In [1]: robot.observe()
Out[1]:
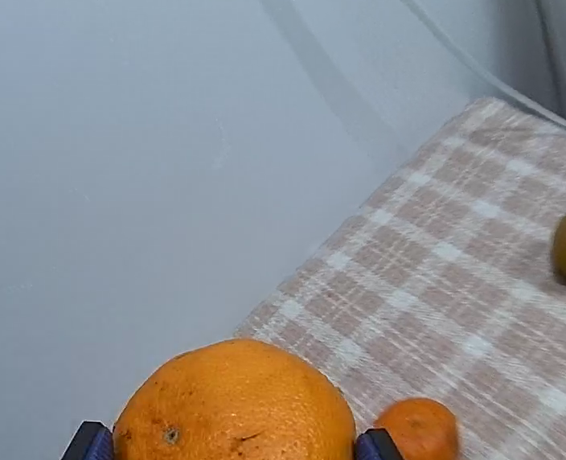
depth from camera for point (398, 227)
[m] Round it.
0.28
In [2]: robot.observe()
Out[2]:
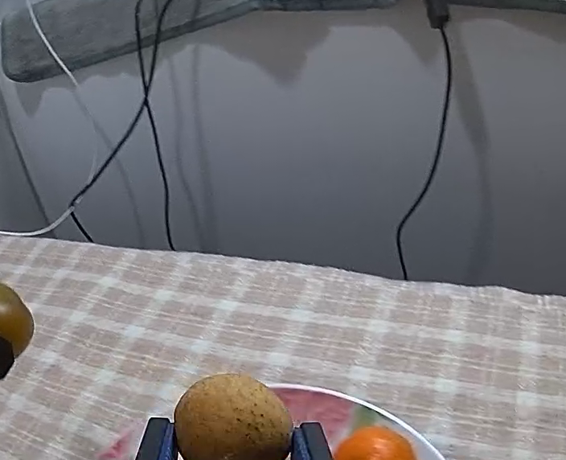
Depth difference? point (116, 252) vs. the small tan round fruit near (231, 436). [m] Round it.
0.27
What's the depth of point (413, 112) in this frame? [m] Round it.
0.40
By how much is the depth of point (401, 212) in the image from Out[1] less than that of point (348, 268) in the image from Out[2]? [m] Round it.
0.23
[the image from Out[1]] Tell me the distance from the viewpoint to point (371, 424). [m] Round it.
0.21
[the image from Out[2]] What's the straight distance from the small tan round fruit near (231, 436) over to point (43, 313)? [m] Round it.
0.28
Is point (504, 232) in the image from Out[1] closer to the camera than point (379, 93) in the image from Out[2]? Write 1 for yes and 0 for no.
1
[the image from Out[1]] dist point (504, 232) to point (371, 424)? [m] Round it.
0.12
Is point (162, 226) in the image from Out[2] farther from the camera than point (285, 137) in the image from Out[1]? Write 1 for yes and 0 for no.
1
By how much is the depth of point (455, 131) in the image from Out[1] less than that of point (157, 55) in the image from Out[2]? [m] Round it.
0.12
